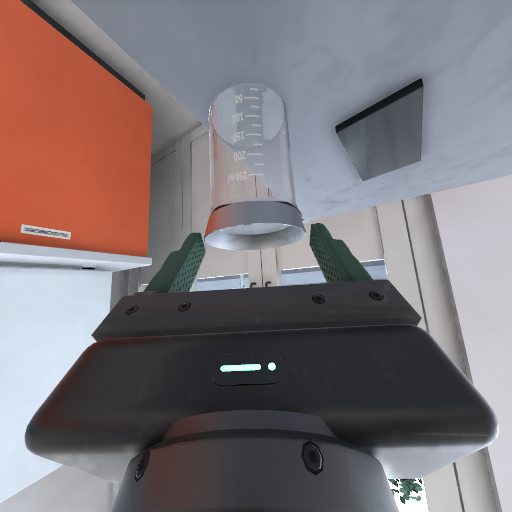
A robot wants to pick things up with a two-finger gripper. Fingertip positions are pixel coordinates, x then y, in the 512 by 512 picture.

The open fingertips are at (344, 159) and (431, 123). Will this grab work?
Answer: Yes

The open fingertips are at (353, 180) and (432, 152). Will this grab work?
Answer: No

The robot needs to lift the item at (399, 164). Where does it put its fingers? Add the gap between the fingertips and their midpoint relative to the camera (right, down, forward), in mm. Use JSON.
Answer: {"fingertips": [[341, 162], [436, 120]], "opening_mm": 86, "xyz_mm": [138, -123, 209]}

